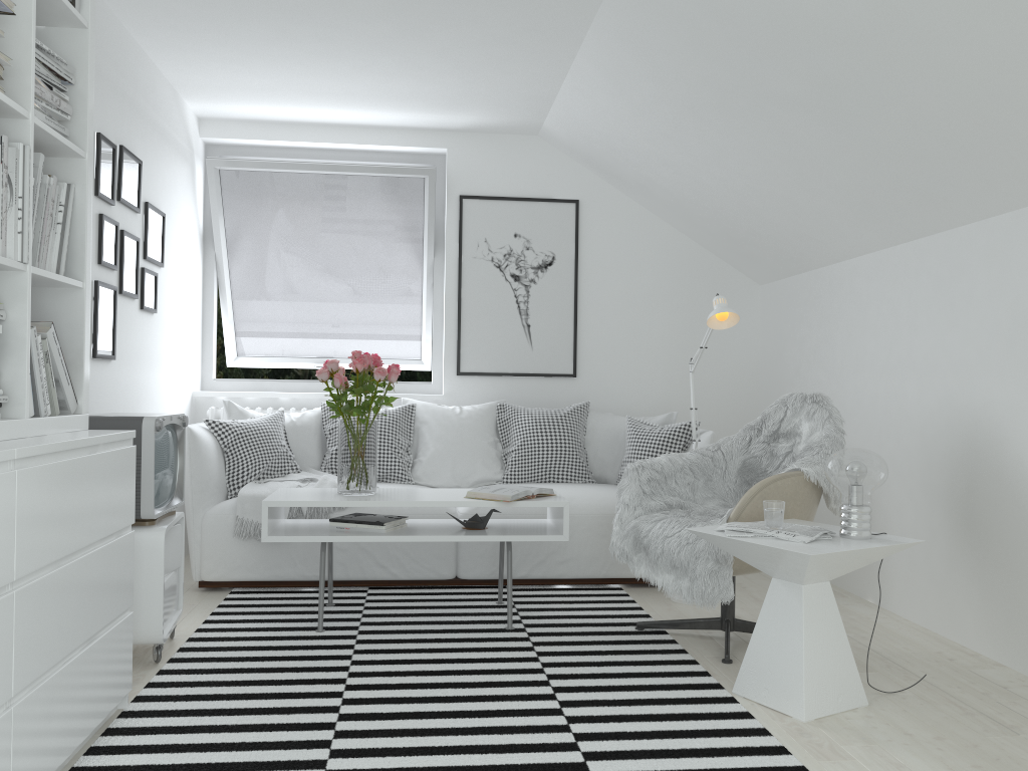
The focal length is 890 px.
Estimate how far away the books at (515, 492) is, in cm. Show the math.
Edges: (466, 492), (554, 492)
Physical size ≈ 36.6 cm
Size in pixels = 554 - 466 = 88 px
Distance = focal length · physical size / size in pixels = 890 · 36.6 / 88 = 370.2 cm
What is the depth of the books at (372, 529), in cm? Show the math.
Edges: (329, 525), (407, 526)
Physical size ≈ 32.5 cm
Size in pixels = √((407 - 329)² + (526 - 525)²) = 78 px
Distance = focal length · physical size / size in pixels = 890 · 32.5 / 78 = 370.8 cm
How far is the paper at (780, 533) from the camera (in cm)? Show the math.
Edges: (725, 533), (834, 534)
Physical size ≈ 34.4 cm
Size in pixels = √((834 - 725)² + (534 - 533)²) = 109 px
Distance = focal length · physical size / size in pixels = 890 · 34.4 / 109 = 280.9 cm
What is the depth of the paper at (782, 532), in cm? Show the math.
Edges: (719, 525), (836, 534)
Physical size ≈ 37.1 cm
Size in pixels = √((836 - 719)² + (534 - 525)²) = 117 px
Distance = focal length · physical size / size in pixels = 890 · 37.1 / 117 = 282.2 cm
